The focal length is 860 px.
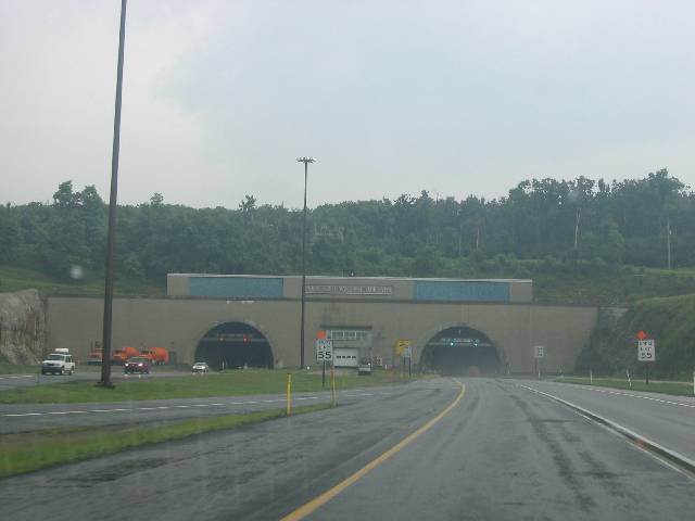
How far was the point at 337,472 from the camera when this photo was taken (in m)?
12.4

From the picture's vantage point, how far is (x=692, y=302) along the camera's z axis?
3113 inches

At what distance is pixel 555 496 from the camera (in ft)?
34.5

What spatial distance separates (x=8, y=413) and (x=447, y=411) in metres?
12.7

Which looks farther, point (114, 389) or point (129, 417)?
point (114, 389)

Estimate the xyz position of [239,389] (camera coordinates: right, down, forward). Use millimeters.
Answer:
(-5437, 6476, 43062)

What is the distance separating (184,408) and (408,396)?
12840 mm

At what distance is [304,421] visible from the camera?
22.0m

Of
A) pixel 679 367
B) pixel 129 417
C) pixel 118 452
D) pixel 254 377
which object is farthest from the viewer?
pixel 679 367

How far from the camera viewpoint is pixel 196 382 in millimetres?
45094

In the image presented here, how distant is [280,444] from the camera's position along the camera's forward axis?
53.3 feet

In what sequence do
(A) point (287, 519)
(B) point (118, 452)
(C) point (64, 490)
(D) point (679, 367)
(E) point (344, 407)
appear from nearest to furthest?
1. (A) point (287, 519)
2. (C) point (64, 490)
3. (B) point (118, 452)
4. (E) point (344, 407)
5. (D) point (679, 367)

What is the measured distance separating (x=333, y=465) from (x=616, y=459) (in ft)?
15.8

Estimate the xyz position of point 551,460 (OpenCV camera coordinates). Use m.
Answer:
(3.33, 3.28, 14.02)

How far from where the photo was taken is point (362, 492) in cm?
1070

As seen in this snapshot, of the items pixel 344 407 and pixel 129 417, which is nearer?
pixel 129 417

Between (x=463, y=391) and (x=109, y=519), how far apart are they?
3615 centimetres

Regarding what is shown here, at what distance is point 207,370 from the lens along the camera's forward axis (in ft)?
261

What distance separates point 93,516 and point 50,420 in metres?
12.7

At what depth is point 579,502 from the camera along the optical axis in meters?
10.1

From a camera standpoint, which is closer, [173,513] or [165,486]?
[173,513]

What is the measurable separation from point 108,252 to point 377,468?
70.9ft

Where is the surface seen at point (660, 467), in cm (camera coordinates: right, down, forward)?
(489, 323, 1336)
